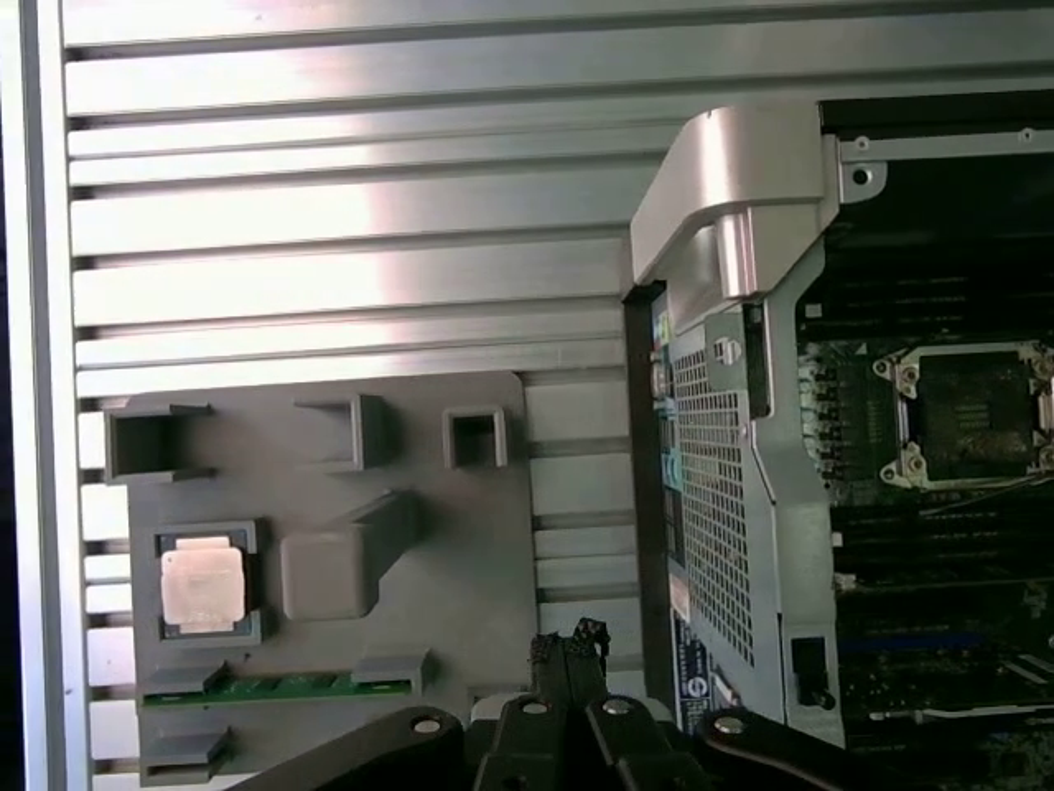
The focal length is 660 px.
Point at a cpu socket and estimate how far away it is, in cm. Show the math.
Pixel: (975, 407)
Opposite edges: (961, 344), (968, 486)
Apparent size = √((968 - 961)² + (486 - 344)²) = 142 px
Actual size ≈ 7.4 cm
Depth = focal length · actual size / apparent size = 660 · 7.4 / 142 = 34.4 cm
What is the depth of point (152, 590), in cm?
35.0
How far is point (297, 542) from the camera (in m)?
0.214
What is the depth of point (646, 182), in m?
0.362
